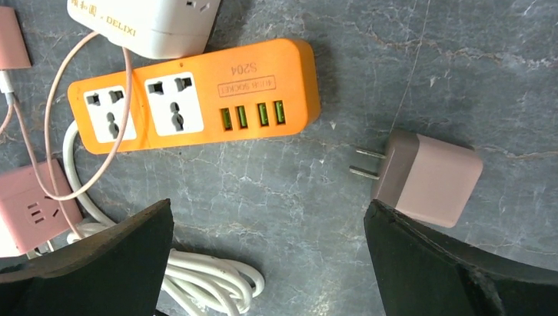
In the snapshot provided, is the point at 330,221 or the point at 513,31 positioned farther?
the point at 330,221

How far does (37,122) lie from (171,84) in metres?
0.17

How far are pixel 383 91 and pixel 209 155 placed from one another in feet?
0.40

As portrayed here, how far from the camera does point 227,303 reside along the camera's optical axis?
21.6 centimetres

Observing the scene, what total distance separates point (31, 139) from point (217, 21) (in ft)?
0.67

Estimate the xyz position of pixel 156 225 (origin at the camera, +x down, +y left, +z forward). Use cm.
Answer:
(2.6, 4.6, 12.4)

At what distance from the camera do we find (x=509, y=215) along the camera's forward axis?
0.612ft

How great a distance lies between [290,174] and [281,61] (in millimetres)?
79

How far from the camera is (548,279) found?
0.06 m

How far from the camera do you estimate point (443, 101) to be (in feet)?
0.59

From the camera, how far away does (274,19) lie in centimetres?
19.3

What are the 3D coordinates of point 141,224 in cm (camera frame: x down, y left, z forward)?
(2.2, 4.7, 11.0)

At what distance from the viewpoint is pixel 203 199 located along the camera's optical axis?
0.25 metres

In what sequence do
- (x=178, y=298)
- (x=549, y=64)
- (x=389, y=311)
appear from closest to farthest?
(x=389, y=311)
(x=549, y=64)
(x=178, y=298)

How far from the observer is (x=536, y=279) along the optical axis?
0.203 ft

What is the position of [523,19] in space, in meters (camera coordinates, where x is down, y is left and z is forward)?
(-0.065, -0.115, 0.160)

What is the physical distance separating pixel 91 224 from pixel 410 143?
0.25 metres

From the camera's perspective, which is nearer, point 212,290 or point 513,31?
point 513,31

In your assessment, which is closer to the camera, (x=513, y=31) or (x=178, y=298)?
(x=513, y=31)

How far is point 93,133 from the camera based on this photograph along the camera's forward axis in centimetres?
21.8

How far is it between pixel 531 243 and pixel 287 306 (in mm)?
165

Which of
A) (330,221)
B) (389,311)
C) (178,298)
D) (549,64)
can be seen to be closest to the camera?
(389,311)

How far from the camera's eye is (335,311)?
9.47 inches
